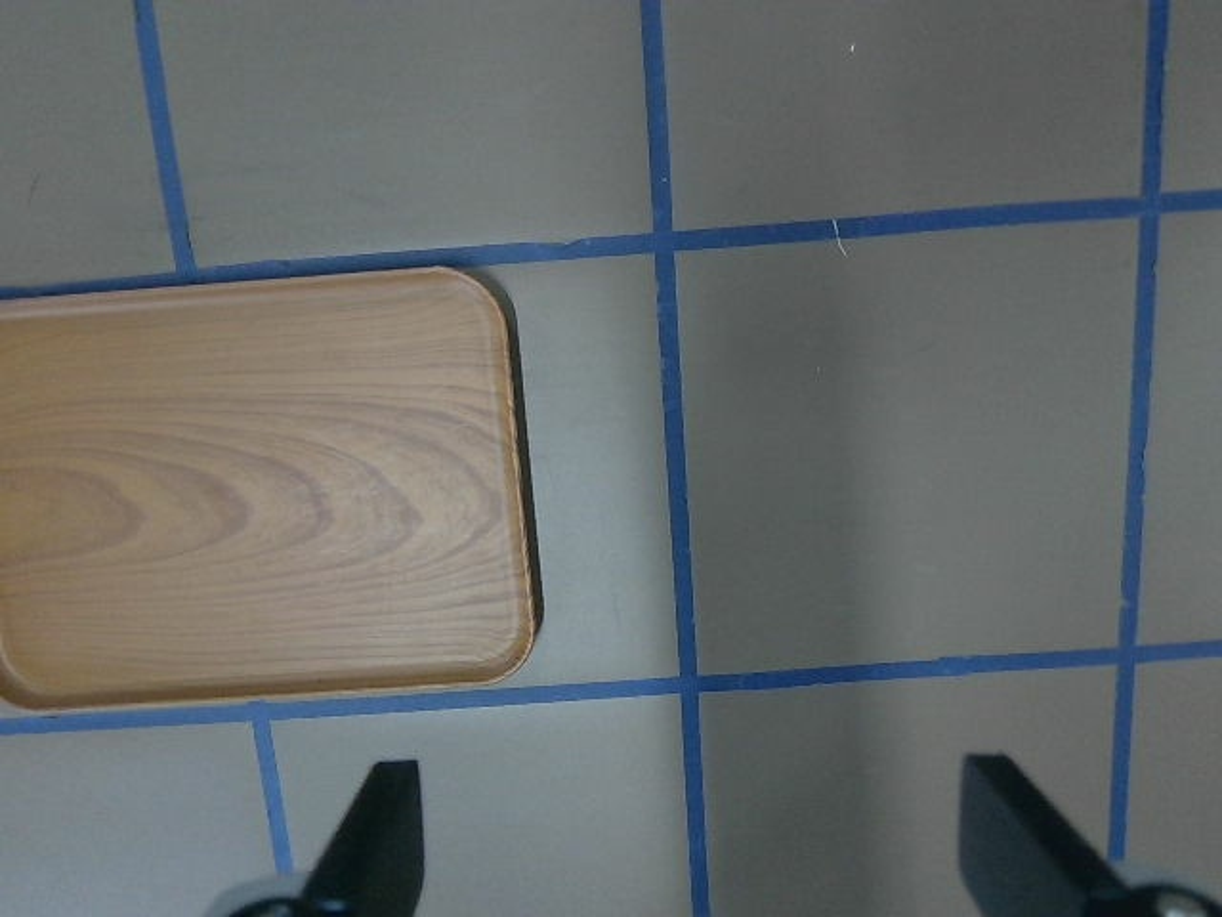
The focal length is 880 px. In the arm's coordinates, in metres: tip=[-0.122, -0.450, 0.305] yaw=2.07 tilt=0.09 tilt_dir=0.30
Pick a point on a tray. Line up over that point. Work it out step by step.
Tray: at (264, 478)
Going straight down, the gripper lands at: (650, 456)
Error right in the picture ~ -0.205 m
Error up in the picture ~ -0.010 m
Picture right, in the arm's axes = (cos(yaw), sin(yaw)) = (cos(2.07), sin(2.07)) = (-0.479, 0.878)
Picture up, in the arm's axes = (-sin(yaw), cos(yaw)) = (-0.878, -0.479)
Move = error right * picture right + error up * picture up = -0.205 * (-0.479, 0.878) + (-0.010) * (-0.878, -0.479) = (0.107, -0.175) m
New position = tip + move = (-0.122, -0.450) + (0.107, -0.175) = (-0.015, -0.625) m
Length of the move = sqrt(0.107**2 + (-0.175)**2) = 0.205 m
Lined up before the move (within 0.02 m)? 0.205 >= 0.02, so no
